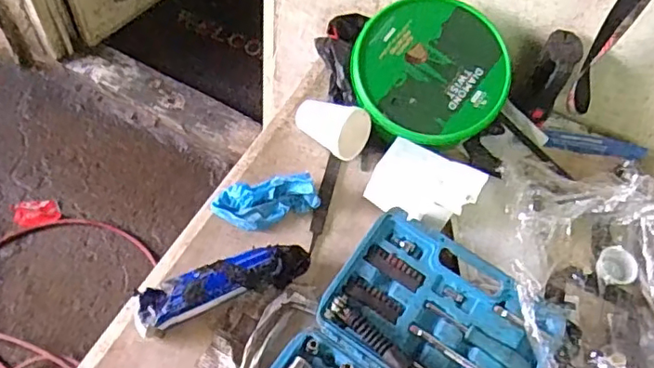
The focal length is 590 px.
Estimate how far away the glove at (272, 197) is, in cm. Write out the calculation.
Endpoints: (212, 213), (317, 194)
True size ≈ 15.2 cm
Size in the image = √((317 - 212)² + (213 - 194)²) = 107 px
Distance from the camera = focal length · true size / size in the image = 590 · 15.2 / 107 = 83.8 cm
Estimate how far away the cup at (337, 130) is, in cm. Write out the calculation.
Endpoints: (303, 101), (364, 147)
True size ≈ 11.4 cm
Size in the image = √((364 - 303)² + (147 - 101)²) = 76 px
Distance from the camera = focal length · true size / size in the image = 590 · 11.4 / 76 = 88.5 cm
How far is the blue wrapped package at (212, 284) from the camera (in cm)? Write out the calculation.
Endpoints: (134, 318), (308, 252)
True size ≈ 23.9 cm
Size in the image = √((308 - 134)² + (318 - 252)²) = 186 px
Distance from the camera = focal length · true size / size in the image = 590 · 23.9 / 186 = 75.8 cm
